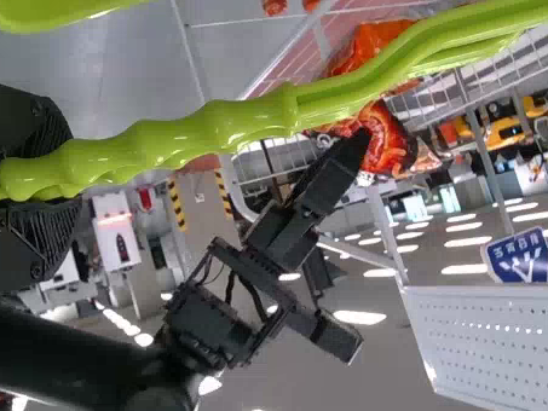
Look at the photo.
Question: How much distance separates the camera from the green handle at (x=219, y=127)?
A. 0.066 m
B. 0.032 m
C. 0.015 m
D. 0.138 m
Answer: D. 0.138 m

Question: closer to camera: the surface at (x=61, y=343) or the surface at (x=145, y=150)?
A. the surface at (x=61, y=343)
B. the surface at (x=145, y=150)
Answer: B. the surface at (x=145, y=150)

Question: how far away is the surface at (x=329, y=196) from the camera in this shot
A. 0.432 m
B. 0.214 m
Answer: A. 0.432 m

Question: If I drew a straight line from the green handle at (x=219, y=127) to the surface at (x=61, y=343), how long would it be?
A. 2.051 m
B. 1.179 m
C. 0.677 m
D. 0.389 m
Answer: D. 0.389 m

